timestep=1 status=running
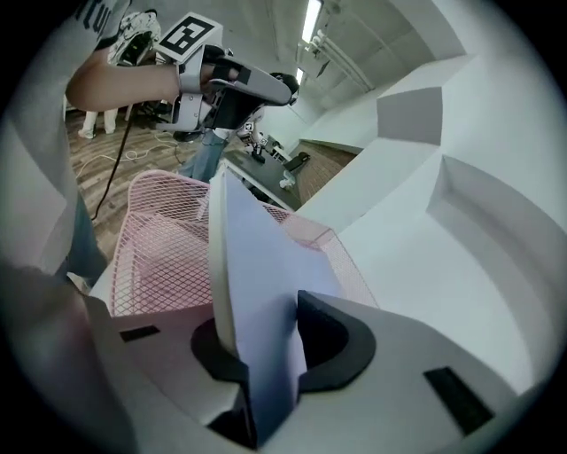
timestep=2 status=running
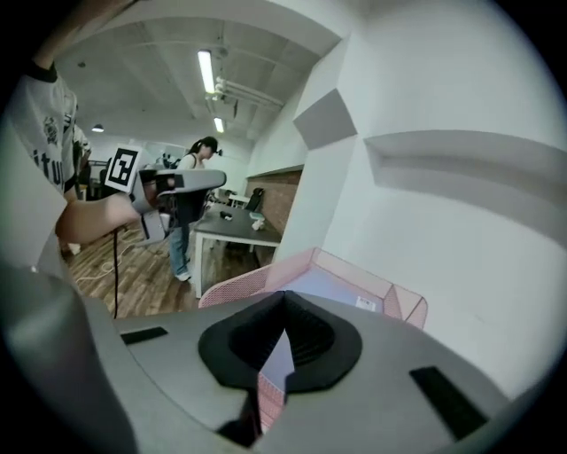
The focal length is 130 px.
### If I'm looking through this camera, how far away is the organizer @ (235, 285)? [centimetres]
16.8 centimetres

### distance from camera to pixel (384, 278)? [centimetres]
44.2 centimetres

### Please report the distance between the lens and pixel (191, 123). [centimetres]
373.6 centimetres

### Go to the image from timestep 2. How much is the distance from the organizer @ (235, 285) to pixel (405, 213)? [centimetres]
59.6 centimetres

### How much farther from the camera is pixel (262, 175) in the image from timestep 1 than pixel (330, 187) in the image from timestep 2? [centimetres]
57.9 centimetres

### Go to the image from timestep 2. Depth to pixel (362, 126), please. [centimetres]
43.0 centimetres

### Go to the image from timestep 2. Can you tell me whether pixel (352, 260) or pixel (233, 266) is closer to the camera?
pixel (352, 260)

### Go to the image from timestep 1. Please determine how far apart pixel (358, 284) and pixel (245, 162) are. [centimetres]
119.9 centimetres

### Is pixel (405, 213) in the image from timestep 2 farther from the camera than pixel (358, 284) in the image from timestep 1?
yes

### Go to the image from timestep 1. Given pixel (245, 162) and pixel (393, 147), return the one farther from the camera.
pixel (245, 162)

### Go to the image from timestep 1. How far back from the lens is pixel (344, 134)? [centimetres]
117.8 centimetres

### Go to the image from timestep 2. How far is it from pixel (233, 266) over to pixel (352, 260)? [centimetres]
174.0 centimetres

